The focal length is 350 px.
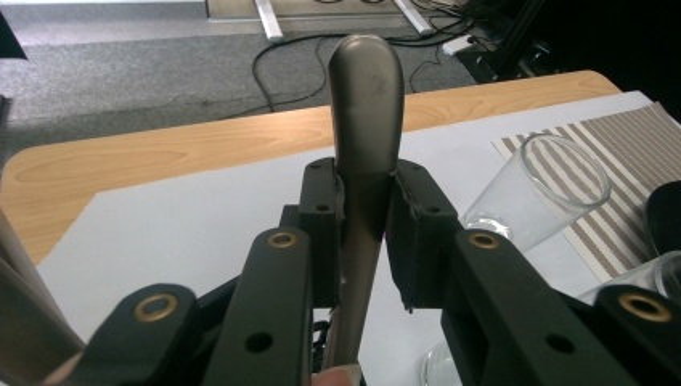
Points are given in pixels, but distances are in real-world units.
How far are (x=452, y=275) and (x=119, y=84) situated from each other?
57.57 inches

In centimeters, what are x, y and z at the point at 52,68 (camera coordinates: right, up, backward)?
(-101.5, 43.8, -121.9)

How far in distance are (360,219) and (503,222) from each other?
0.19 metres

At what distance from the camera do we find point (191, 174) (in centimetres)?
31.3

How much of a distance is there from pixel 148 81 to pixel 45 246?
1178mm

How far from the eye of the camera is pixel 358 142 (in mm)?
91

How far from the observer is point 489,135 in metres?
0.41

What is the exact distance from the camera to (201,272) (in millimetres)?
264

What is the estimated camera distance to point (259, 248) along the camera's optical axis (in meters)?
0.07

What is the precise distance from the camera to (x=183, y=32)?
4.729ft

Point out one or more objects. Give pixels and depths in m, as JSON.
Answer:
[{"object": "metal utensil handle", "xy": [365, 103], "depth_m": 0.086}]

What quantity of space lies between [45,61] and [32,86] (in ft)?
0.42

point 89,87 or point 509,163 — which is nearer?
point 509,163

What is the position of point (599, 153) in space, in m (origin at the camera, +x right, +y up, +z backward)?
(0.317, 0.047, -0.421)

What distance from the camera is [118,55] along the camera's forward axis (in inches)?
51.52

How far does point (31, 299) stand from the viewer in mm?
78

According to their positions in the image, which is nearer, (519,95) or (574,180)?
(574,180)

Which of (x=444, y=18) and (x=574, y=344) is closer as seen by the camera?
(x=574, y=344)
